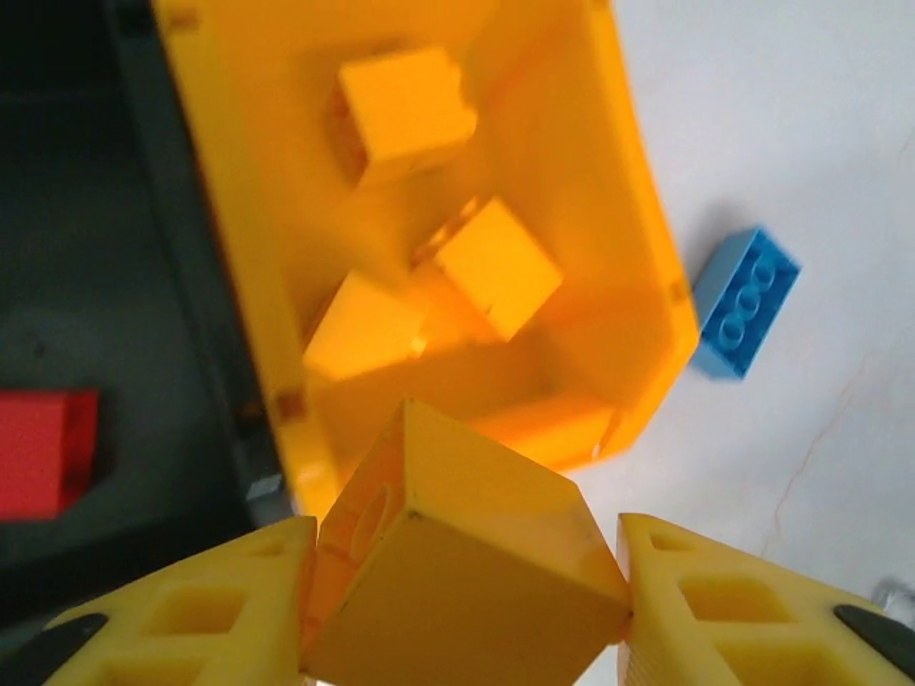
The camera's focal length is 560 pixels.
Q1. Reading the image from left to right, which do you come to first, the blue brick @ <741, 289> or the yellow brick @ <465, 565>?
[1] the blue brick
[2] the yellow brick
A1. 2

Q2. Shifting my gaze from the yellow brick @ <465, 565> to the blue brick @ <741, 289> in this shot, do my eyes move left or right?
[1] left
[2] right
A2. 2

